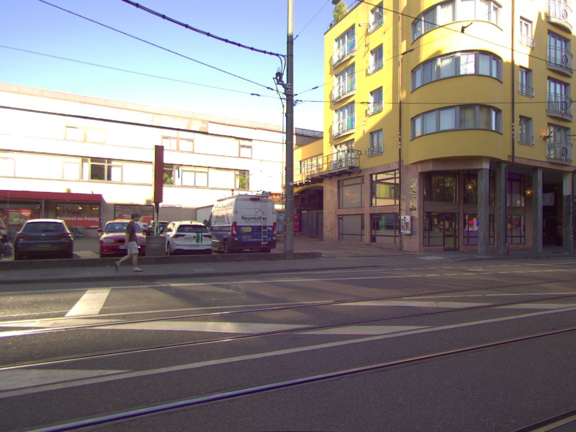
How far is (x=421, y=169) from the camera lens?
2006 centimetres

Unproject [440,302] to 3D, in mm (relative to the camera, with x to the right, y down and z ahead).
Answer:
(3601, 1969, 8297)

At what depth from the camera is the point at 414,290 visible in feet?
33.1

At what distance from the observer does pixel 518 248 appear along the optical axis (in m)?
24.7

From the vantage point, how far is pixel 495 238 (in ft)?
64.3

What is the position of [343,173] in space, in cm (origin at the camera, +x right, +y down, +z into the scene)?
(393, -288, 2500)

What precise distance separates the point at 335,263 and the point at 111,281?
9.54 meters

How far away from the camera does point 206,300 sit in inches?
379

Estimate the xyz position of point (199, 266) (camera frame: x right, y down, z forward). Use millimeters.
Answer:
(-3677, 1996, 14760)

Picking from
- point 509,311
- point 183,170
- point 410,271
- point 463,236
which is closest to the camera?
point 509,311

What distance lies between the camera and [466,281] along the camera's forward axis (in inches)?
450

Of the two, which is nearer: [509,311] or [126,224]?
[509,311]

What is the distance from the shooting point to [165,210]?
31104 mm

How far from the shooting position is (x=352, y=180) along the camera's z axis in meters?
25.6

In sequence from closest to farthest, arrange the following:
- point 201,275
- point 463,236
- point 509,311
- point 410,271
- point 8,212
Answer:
point 509,311 → point 201,275 → point 410,271 → point 463,236 → point 8,212

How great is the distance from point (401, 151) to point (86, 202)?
77.4 feet

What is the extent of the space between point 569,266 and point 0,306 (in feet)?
66.4

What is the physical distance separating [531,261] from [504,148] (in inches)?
239

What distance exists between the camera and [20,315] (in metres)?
8.39

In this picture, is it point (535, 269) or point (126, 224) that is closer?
point (535, 269)

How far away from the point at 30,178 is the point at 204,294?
966 inches

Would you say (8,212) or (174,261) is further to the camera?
(8,212)

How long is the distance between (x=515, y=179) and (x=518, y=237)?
3966mm
